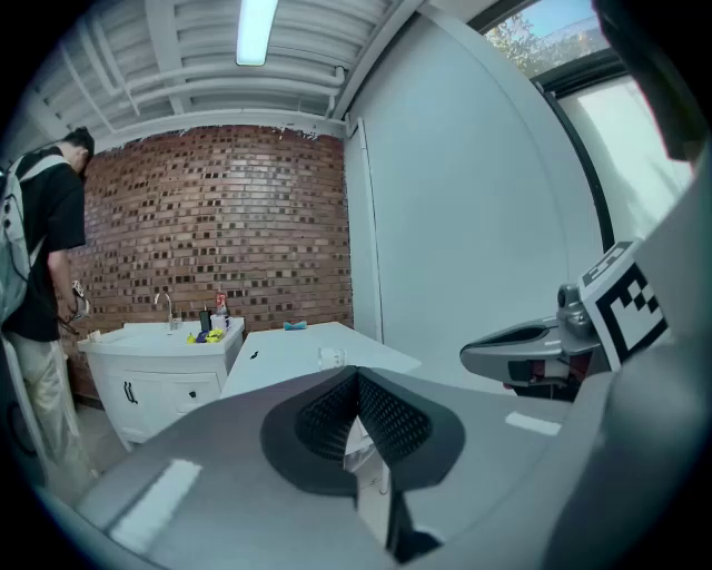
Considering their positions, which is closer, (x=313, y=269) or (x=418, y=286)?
(x=418, y=286)

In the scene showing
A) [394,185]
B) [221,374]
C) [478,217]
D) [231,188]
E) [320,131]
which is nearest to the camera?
[478,217]

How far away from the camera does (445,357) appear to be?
0.624m

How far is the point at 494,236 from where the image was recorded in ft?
1.449

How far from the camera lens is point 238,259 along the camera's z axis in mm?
1027

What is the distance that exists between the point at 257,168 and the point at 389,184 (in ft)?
3.459

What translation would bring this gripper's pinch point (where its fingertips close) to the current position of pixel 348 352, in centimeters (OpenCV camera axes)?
(-3.4, 21.4, 51.7)

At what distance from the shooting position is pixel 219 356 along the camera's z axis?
57.9 cm

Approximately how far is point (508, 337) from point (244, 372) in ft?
2.136

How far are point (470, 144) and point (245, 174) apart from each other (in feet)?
4.761

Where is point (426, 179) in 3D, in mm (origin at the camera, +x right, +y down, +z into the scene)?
(319, -468, 651)

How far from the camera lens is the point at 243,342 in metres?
1.016

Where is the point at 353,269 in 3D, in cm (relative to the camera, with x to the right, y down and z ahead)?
(-1.9, -11.2, 134.8)

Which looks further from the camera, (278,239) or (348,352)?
(278,239)

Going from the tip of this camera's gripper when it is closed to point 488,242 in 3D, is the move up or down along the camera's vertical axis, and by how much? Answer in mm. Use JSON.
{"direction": "up", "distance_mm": 191}

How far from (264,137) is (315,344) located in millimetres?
1709

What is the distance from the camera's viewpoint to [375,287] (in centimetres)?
101.4

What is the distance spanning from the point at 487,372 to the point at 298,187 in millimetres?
1506

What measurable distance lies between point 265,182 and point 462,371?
1.689 m

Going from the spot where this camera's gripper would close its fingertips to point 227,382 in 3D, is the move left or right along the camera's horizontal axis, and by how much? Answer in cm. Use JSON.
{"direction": "left", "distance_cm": 38.0}

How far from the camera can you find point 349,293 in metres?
1.372

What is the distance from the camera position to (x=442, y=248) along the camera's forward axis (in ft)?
2.057

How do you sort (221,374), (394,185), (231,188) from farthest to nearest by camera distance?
(231,188) → (394,185) → (221,374)

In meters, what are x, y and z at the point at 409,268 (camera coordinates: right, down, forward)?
(0.265, -0.073, 0.795)

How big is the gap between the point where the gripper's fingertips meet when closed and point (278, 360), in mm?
585

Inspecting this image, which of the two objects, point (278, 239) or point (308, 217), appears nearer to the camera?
point (278, 239)

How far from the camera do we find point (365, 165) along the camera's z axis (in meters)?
1.031
